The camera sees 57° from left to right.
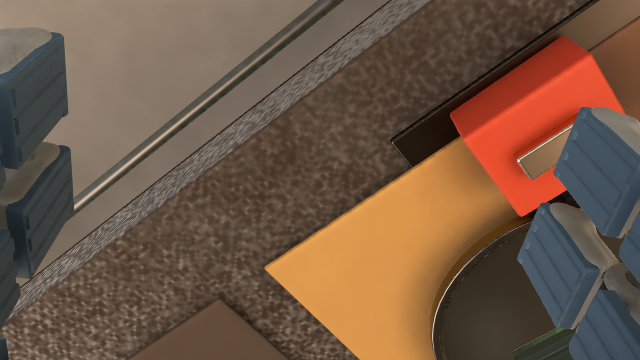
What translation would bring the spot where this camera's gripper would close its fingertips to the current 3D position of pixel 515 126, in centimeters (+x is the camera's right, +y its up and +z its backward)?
(9.6, 2.1, -14.2)

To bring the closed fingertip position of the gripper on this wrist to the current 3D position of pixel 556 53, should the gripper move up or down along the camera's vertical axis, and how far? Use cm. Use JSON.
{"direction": "up", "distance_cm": 5.7}

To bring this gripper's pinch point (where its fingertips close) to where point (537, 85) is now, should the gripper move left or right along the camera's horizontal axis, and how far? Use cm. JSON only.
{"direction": "right", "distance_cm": 10.4}

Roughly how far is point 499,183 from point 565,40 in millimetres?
78

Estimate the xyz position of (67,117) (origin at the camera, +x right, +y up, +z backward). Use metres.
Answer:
(-0.483, 0.120, -1.139)

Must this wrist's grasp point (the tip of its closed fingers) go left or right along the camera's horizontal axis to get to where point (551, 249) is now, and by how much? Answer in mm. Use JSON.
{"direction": "right", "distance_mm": 59}

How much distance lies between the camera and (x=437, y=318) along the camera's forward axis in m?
0.367

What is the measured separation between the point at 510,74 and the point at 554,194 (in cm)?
6.7

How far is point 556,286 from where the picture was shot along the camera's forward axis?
0.145 m

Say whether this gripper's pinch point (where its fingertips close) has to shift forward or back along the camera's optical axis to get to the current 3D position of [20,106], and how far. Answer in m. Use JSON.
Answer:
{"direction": "back", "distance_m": 0.036}

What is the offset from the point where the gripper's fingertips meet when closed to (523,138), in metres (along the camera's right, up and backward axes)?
(0.101, 0.015, -0.146)

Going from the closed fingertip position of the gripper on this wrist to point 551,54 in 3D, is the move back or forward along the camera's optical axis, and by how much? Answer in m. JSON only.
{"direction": "forward", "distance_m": 0.148}

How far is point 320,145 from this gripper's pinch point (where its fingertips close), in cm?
18.8

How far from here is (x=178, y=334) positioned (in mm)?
396

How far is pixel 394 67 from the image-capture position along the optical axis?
0.315 meters

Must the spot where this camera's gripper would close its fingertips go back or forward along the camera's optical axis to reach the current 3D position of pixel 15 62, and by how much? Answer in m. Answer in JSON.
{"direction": "back", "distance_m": 0.036}

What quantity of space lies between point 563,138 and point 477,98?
50 mm

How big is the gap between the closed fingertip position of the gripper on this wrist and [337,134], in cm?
18.6

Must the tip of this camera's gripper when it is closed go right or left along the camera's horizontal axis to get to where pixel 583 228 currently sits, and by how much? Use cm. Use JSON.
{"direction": "right", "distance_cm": 6.6}

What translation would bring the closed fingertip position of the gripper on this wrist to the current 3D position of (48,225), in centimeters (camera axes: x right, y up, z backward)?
(-6.1, -1.5, 1.5)
